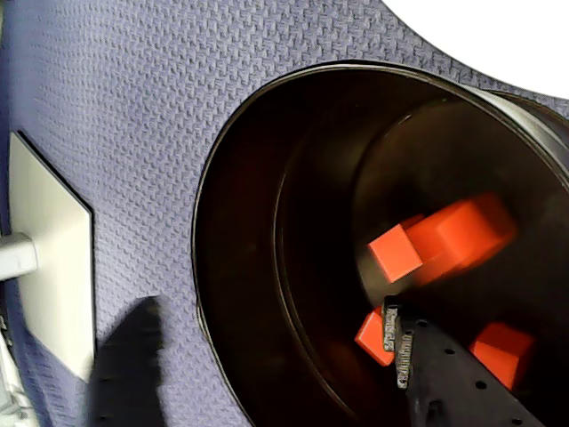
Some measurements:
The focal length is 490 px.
The camera sees the surface at (482, 56) at a depth of 16.7 centimeters.
